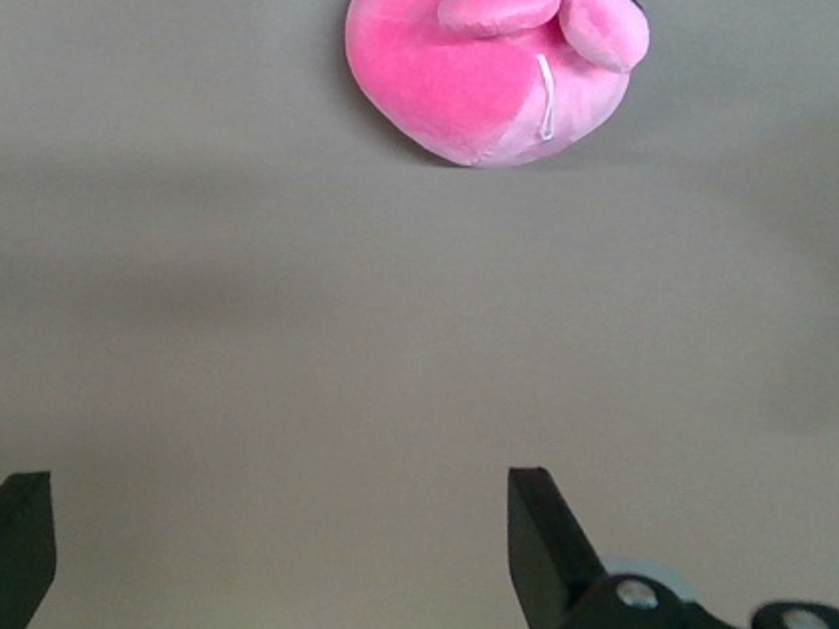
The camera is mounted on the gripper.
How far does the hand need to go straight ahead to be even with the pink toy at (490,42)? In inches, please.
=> 11.5
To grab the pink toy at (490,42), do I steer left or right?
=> right
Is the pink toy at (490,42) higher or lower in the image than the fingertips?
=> higher
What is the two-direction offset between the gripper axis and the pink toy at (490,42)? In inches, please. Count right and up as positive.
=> (4.1, 4.6)
